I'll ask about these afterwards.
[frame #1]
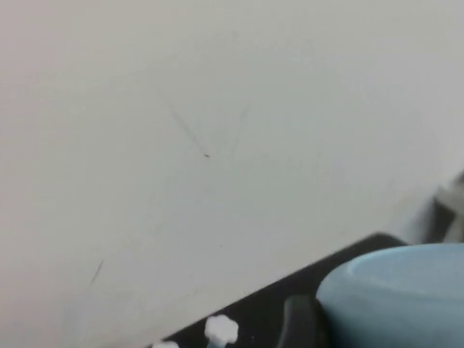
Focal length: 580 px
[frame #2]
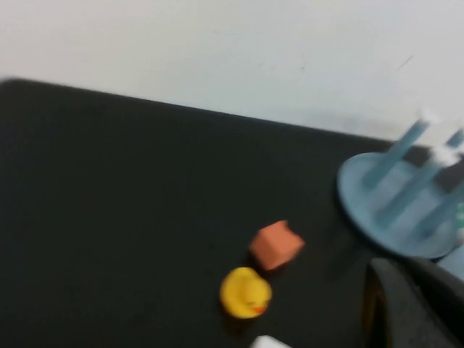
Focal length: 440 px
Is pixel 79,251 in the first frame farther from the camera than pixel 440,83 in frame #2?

nope

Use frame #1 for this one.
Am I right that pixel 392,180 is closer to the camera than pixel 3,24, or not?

nope

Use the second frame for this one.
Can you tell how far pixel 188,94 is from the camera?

~678mm

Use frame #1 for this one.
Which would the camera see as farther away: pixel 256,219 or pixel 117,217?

pixel 256,219

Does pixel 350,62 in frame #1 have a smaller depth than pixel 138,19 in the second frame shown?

nope

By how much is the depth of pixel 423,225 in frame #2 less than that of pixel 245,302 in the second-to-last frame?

173mm

